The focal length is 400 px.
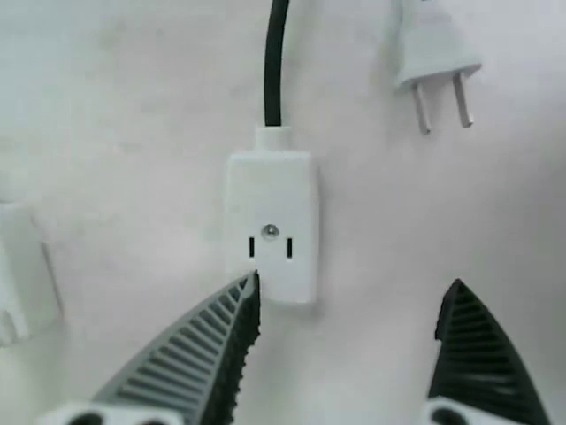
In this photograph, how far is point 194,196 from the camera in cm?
14.8

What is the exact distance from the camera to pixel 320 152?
0.456 ft

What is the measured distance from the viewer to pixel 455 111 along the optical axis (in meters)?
0.131

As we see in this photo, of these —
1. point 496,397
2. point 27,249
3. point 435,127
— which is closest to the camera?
point 496,397

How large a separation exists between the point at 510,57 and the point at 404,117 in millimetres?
36

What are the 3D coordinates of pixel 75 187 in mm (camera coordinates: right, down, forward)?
(-79, -10, 153)

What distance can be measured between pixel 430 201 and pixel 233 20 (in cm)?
9.1

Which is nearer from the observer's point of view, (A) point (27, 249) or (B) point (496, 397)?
(B) point (496, 397)

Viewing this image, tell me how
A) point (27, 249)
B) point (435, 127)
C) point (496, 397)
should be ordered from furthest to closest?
point (27, 249) → point (435, 127) → point (496, 397)

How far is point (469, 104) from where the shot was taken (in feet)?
0.428

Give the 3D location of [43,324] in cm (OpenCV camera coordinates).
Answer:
(-9.3, 4.3, 15.5)

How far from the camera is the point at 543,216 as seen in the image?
5.26 inches

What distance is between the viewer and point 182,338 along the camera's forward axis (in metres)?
0.094

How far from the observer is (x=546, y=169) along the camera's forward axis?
0.430 feet

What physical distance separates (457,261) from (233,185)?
0.273 feet

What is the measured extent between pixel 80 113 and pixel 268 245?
84 mm

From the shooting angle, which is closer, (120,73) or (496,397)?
(496,397)

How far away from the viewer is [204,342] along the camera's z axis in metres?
0.094

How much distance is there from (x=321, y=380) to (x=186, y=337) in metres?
0.080

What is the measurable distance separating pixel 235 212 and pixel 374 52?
0.234ft

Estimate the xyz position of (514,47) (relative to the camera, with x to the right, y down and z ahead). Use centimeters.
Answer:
(7.3, -5.2, 12.6)

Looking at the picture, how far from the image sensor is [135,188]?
15.0 cm

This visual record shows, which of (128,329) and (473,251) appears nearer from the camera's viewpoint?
(473,251)
